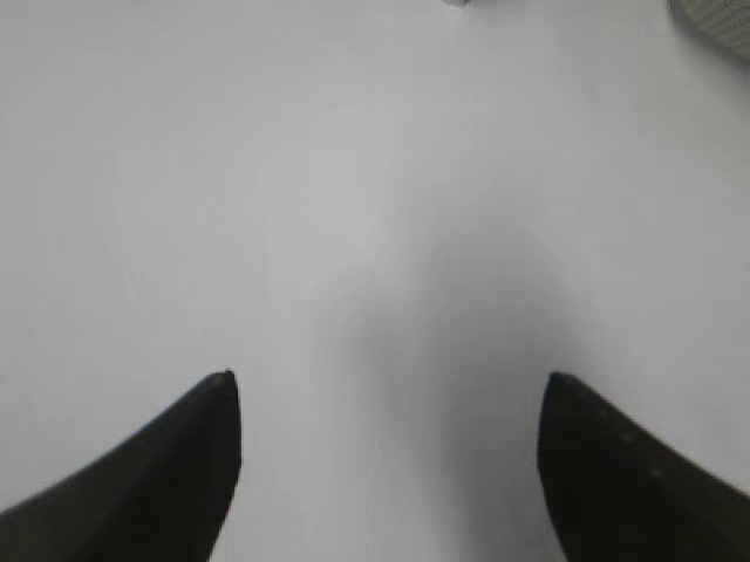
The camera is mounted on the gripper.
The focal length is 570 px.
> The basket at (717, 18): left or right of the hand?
right
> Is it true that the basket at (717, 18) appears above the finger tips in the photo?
yes
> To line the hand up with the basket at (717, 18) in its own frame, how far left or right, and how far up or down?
153 millimeters right, 82 millimeters up
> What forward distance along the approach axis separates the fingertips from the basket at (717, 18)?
about 188 millimeters
